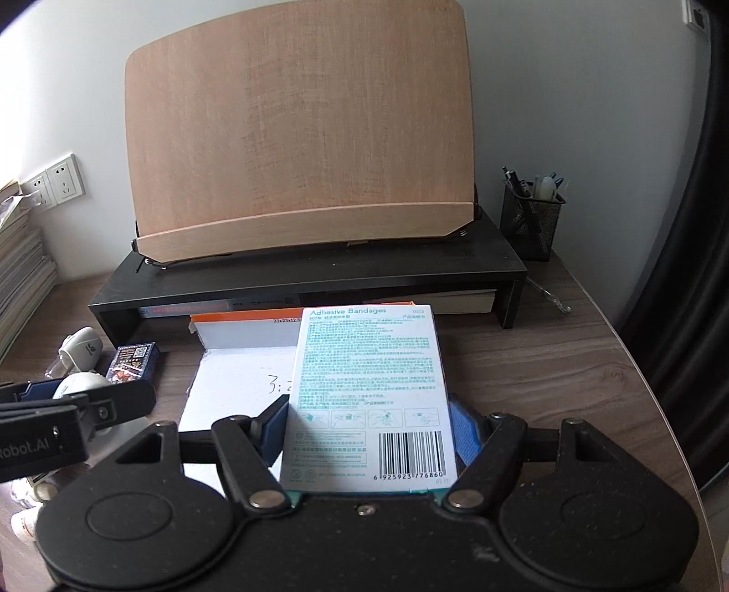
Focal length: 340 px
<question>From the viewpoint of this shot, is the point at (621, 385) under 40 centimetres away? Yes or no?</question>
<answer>Yes.</answer>
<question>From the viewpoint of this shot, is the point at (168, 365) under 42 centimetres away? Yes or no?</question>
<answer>Yes.</answer>
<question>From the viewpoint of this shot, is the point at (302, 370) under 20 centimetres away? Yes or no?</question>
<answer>Yes.</answer>
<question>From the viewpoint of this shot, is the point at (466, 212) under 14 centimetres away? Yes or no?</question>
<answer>No.</answer>
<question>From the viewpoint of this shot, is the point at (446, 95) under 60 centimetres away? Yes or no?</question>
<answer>Yes.</answer>
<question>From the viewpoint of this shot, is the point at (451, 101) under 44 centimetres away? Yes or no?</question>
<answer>Yes.</answer>
